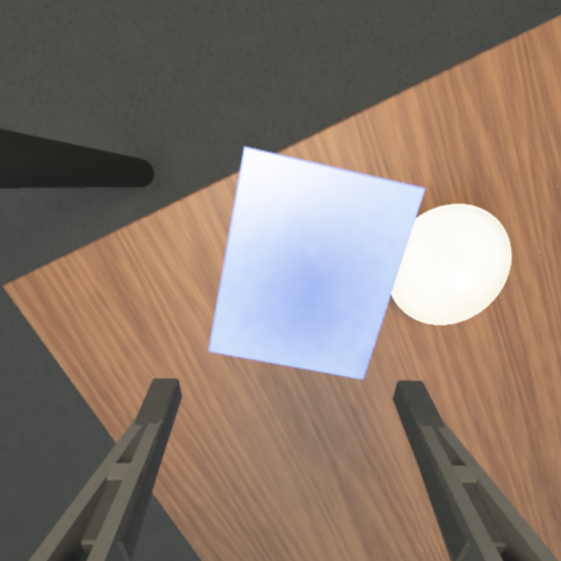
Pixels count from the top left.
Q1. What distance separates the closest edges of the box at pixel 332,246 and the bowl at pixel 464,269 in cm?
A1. 8.3

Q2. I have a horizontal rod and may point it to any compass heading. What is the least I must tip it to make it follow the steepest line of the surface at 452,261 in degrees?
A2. 0

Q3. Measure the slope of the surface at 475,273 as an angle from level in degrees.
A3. 32

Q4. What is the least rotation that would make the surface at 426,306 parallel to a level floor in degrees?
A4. 39

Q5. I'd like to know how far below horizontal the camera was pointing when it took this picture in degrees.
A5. 74

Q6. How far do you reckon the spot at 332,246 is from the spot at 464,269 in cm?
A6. 33.4

